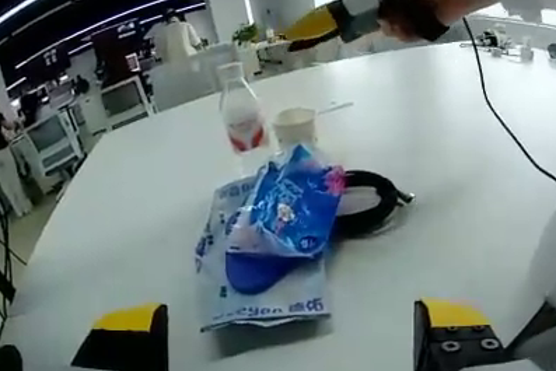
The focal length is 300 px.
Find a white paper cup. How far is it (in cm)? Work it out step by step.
Position in the image: (296, 126)
Edges: (273, 130), (315, 127)
Size in the image = sqrt((315 - 273)^2 + (130 - 127)^2) = 42 px
Physical size: about 5.8 cm
Distance = focal length * physical size / size in the image = 300 * 5.8 / 42 = 41.4 cm
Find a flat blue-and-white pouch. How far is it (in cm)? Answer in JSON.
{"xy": [262, 291], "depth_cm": 25.2}
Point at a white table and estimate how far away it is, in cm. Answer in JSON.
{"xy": [140, 193], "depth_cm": 48.5}
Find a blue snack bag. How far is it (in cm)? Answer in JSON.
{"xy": [286, 212], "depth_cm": 29.3}
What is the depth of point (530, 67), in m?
0.81
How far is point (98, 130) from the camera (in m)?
4.37
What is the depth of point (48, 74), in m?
2.42
